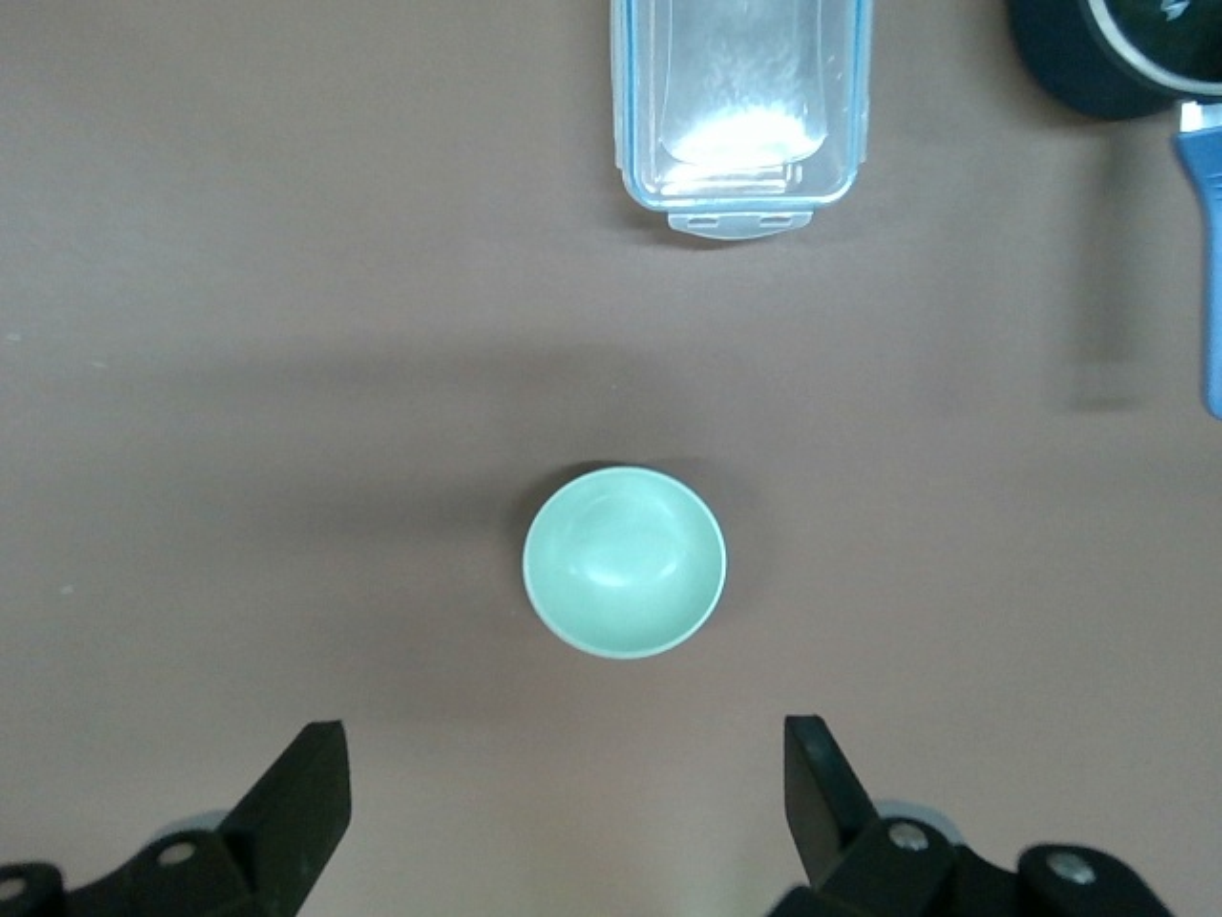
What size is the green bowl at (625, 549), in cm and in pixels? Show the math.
True size ≈ 13.7 cm
Edge pixels: (535, 518), (713, 607)
Apparent size = √((713 - 535)² + (607 - 518)²) = 199 px
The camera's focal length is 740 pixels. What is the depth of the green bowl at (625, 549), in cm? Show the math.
Distance from the camera = focal length · true size / apparent size = 740 · 13.7 / 199 = 50.9 cm
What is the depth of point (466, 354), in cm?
50.5
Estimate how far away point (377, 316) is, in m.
0.498
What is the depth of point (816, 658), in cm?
55.6
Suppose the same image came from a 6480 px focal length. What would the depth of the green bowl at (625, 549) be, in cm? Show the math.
Distance from the camera = focal length · true size / apparent size = 6480 · 13.7 / 199 = 446.1 cm
